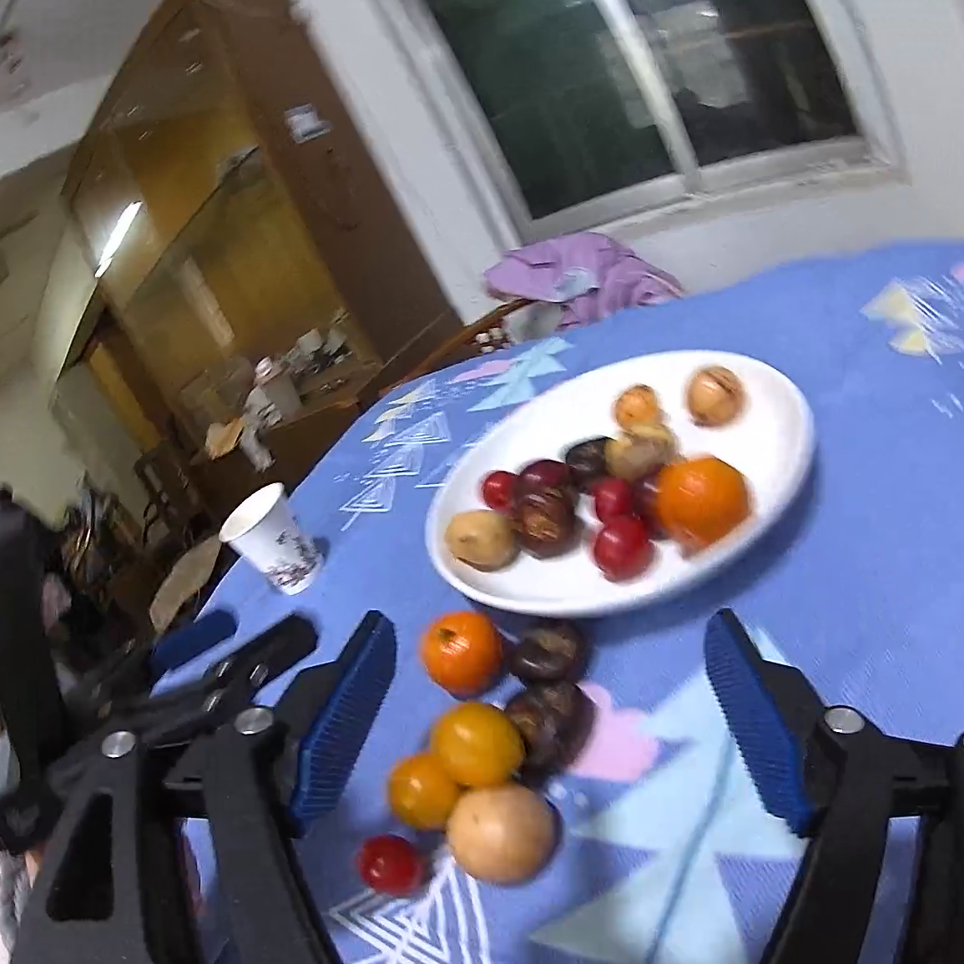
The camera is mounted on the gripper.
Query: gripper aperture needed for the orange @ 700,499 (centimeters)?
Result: around 4.4 cm
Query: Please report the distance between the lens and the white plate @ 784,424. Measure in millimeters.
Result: around 295 mm
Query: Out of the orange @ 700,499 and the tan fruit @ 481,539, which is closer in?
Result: the orange
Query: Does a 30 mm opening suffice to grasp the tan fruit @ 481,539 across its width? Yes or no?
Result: no
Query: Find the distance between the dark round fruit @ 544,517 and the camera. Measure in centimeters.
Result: around 29.8 cm
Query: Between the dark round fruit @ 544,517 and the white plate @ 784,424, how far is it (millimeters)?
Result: around 158 mm
